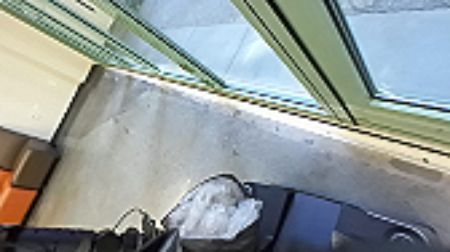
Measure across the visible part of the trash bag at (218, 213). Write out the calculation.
Physical size ≈ 27.1 cm
Endpoints: (170, 213), (258, 213)
Apparent size = 258 − 170 = 88 px
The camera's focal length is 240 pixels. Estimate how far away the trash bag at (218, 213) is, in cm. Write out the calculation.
Depth = focal length × physical size / apparent size = 240 × 27.1 / 88 = 73.9 cm
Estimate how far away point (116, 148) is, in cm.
244.7
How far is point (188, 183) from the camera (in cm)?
165.1
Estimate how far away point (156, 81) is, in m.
2.473
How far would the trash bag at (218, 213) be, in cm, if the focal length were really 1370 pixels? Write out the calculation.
Depth = focal length × physical size / apparent size = 1370 × 27.1 / 88 = 421.9 cm
